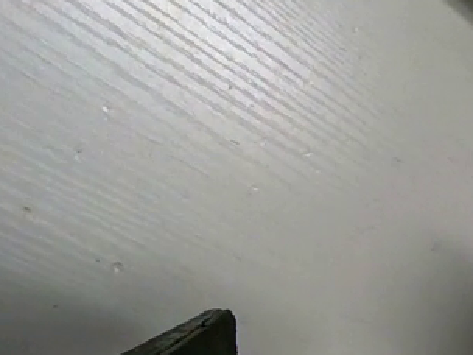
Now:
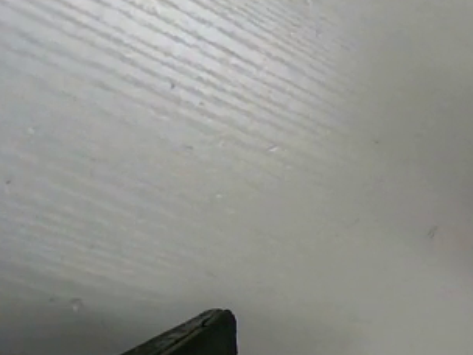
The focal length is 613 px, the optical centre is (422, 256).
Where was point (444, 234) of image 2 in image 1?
[445, 251]
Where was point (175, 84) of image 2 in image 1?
[232, 86]
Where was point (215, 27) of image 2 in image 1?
[273, 41]
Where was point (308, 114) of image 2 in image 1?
[342, 127]
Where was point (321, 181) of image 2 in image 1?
[344, 188]
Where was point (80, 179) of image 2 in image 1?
[139, 157]
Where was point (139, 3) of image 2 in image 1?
[213, 13]
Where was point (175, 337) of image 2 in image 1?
on the gripper
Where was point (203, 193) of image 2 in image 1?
[241, 185]
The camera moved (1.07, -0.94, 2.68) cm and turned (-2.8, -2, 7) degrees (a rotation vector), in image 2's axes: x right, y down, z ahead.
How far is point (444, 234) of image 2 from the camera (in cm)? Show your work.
In image 1: (445, 251)
Lens distortion: small
Corrected for the turn = (445, 251) rotated by (2.8, 2, -7) degrees = (464, 217)
Disparity in x = 464 - 444 = 20 px
Pixels from centre = 464 - 422 = 42 px
Depth = (focal length × move right - pixels from centre × move ahead) / disparity = (613 × 1.07 - 42 × 2.68) / 20 = (655.91 - 112.56) / 20 = 543.35 / 20 = 27.2 cm
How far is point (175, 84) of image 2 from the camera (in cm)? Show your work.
In image 1: (232, 86)
Lens distortion: small
Corrected for the turn = (232, 86) rotated by (2.8, 2, -7) degrees = (232, 79)
Disparity in x = 232 - 175 = 57 px
Pixels from centre = 232 - 422 = -190 px
Depth = (focal length × move right - pixels from centre × move ahead) / disparity = (613 × 1.07 - (-190) × 2.68) / 57 = (655.91 - (-509.2)) / 57 = 1165.11 / 57 = 20.4 cm
